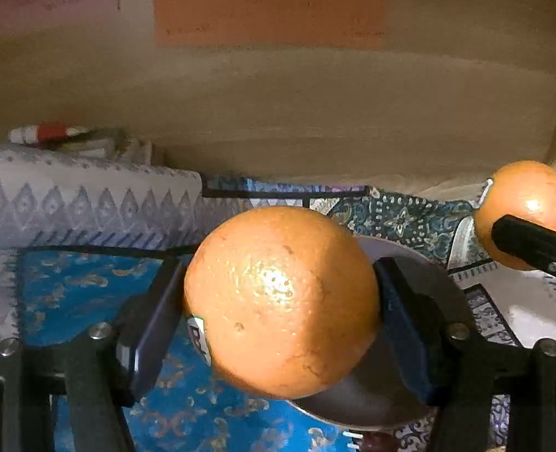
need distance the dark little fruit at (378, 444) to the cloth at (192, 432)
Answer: I'd say 4.8 inches.
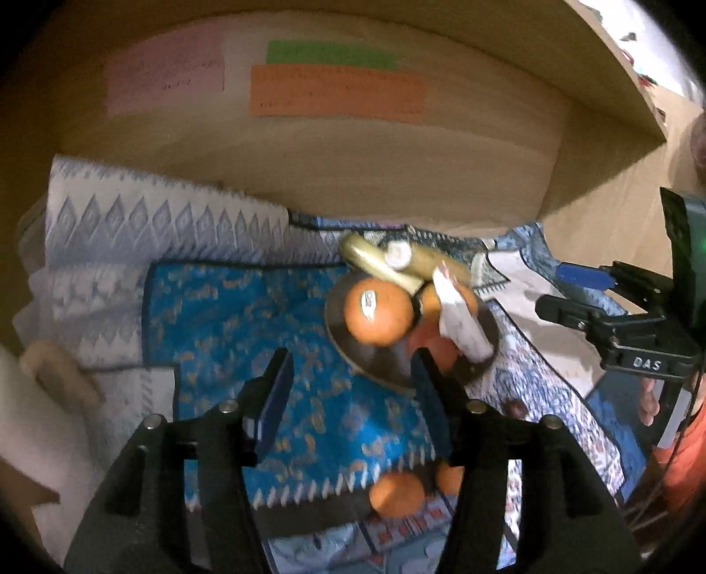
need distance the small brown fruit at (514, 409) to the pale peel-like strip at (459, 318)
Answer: I'd say 4.3 inches.
